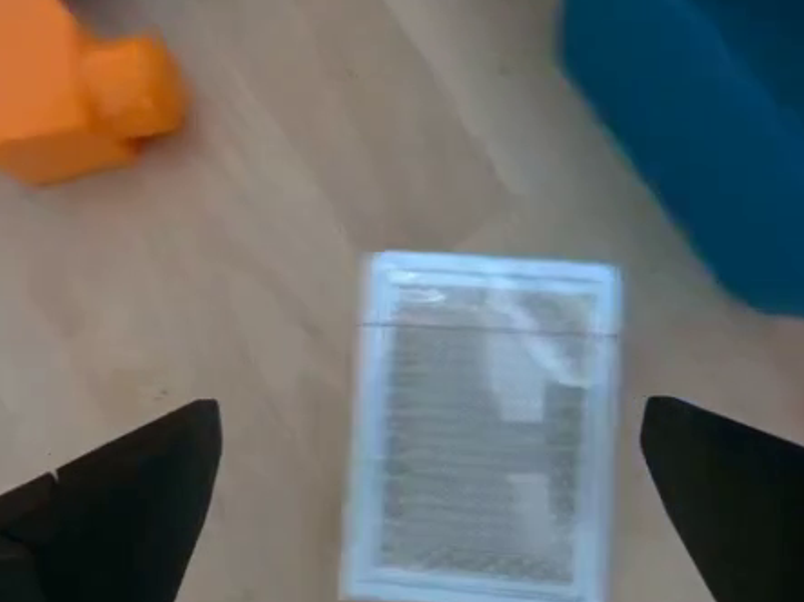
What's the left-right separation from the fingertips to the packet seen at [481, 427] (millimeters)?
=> 21 mm to the right, more or less.
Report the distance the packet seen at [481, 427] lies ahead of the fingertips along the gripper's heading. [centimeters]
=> 5.2 cm along the approach axis.
